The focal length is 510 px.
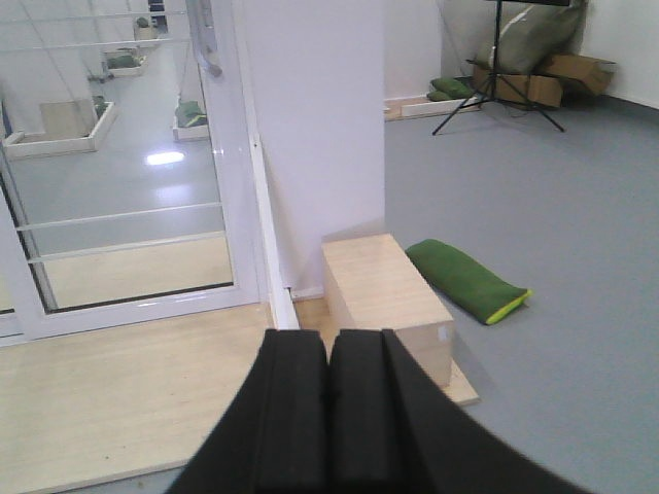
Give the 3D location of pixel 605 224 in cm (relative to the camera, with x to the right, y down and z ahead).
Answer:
(113.9, -2.3, 213.9)

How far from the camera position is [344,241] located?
5.341ft

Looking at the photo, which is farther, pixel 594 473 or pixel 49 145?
pixel 49 145

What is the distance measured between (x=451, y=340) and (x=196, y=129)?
89.8 cm

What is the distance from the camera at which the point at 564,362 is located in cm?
142.0

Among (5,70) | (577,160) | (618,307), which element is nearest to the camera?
(5,70)

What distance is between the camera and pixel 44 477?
1119mm

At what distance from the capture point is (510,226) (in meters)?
2.172

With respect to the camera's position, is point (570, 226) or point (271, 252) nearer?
point (271, 252)

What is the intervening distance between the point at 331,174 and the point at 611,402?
0.968 m

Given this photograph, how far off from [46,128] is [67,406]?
0.726 m

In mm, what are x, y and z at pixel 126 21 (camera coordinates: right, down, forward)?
(-519, -529, 1292)

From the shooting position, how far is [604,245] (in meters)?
1.990

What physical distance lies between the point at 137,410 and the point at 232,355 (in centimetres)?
28.3

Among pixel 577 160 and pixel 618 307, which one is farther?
pixel 577 160

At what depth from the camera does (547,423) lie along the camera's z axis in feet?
4.052

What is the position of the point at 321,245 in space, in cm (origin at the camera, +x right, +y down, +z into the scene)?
(-3.2, 4.8, 161.7)

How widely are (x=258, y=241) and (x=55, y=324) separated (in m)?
0.666

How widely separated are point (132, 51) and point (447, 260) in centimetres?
118.5

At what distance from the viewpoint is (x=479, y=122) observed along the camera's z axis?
3622 mm

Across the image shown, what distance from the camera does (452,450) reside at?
0.081m

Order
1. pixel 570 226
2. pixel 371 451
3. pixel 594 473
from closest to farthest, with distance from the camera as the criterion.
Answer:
pixel 371 451, pixel 594 473, pixel 570 226

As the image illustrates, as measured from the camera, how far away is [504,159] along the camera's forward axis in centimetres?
293.6
